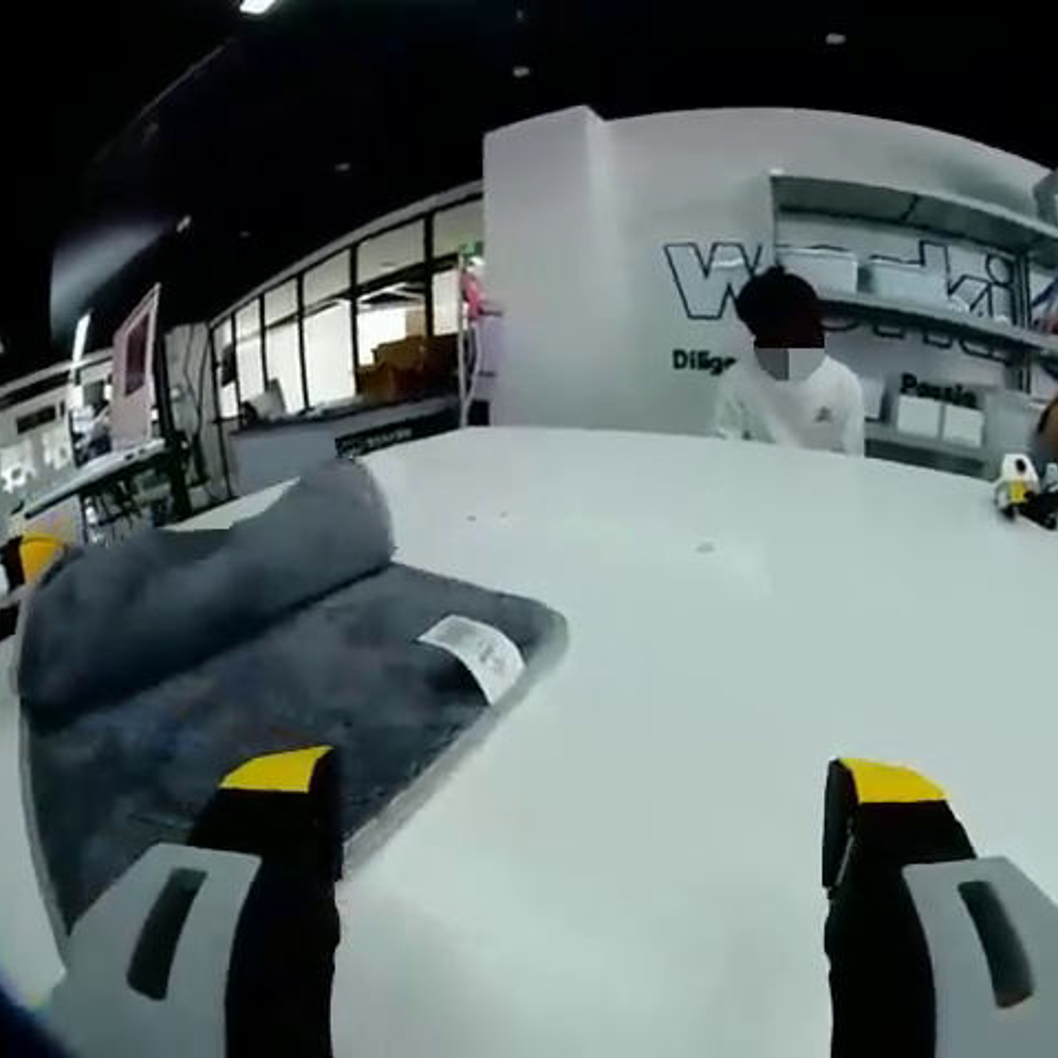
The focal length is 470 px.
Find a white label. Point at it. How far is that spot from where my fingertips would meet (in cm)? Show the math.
Where the fingertips would meet: pixel (609, 740), depth ~ 12.8 cm
White label: pixel (490, 655), depth ~ 21.6 cm
Forward = object depth - fingertip depth = 21.6 - 12.8 = 8.8 cm
Right of the fingertips ~ -4.9 cm
Down from the fingertips ~ -0.5 cm
Straight-line distance = sqrt(forward**2 + right**2 + down**2) = sqrt(8.8**2 + (-4.9)**2 + (-0.5)**2) = 10.1 cm
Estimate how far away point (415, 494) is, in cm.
57.0
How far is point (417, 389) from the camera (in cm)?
270.6
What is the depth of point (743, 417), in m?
1.18
